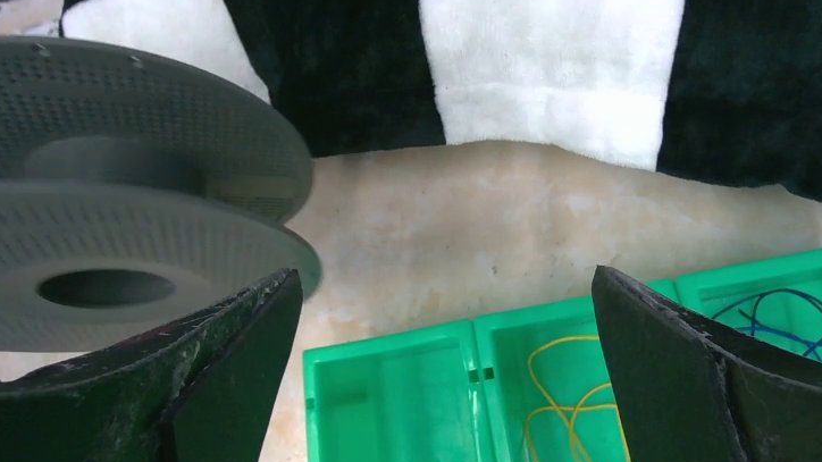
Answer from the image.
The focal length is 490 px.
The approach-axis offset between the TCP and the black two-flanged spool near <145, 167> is 8.3 centimetres.
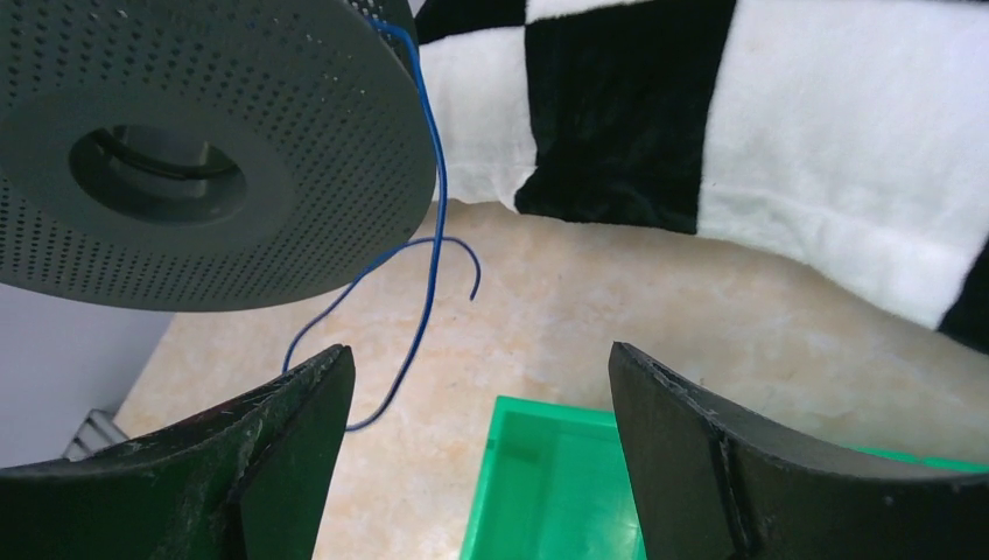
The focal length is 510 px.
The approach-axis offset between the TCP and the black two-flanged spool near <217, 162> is 7.5 centimetres.
